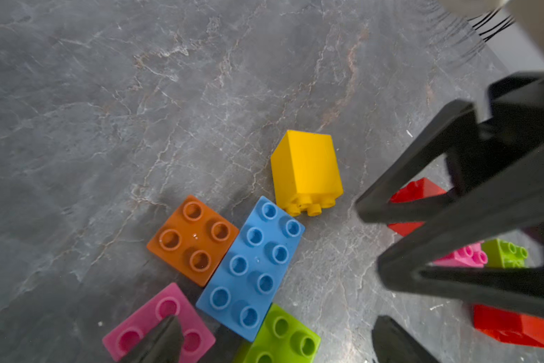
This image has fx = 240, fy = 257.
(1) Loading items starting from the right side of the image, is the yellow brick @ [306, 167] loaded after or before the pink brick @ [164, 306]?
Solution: before
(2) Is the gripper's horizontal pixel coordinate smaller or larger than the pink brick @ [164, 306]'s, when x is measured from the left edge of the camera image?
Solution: larger
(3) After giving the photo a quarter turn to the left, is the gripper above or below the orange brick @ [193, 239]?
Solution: above
